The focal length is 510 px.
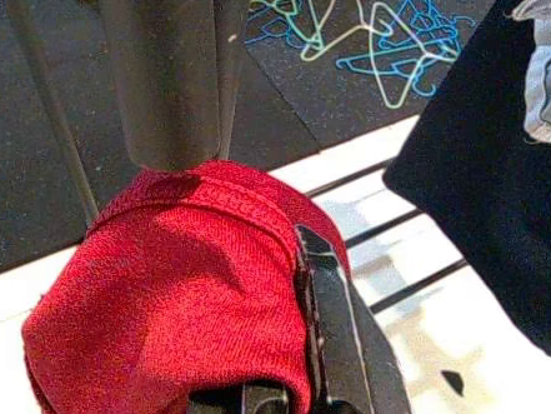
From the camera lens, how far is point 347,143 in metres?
1.117

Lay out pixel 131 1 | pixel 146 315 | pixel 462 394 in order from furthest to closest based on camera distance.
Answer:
1. pixel 462 394
2. pixel 146 315
3. pixel 131 1

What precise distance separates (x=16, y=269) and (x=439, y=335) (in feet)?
2.431

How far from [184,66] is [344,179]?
98.1cm

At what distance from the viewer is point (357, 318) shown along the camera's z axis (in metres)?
0.081

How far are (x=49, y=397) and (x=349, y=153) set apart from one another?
1032mm

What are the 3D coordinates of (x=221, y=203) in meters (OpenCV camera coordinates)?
(-0.010, -0.001, 0.095)

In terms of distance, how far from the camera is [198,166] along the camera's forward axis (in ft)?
0.332

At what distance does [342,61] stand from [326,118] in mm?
203

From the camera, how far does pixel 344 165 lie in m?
1.078

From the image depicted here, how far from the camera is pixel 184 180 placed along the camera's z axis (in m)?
0.099

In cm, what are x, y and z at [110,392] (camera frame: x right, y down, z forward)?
(-3.0, 3.4, 9.2)

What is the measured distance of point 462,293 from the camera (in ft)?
3.112

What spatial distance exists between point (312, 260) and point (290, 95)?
110.7 centimetres

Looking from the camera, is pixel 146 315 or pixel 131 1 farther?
pixel 146 315

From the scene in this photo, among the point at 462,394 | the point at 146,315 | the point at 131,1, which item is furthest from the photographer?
the point at 462,394

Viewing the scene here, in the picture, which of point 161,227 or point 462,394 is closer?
point 161,227

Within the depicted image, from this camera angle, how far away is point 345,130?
112.8 cm

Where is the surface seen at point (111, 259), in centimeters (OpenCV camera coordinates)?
(-3.1, 1.0, 9.3)

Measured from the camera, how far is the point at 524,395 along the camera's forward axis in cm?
86.6

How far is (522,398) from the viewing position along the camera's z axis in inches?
33.99

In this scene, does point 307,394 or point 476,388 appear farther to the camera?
point 476,388

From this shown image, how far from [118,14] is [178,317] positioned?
1.88 inches
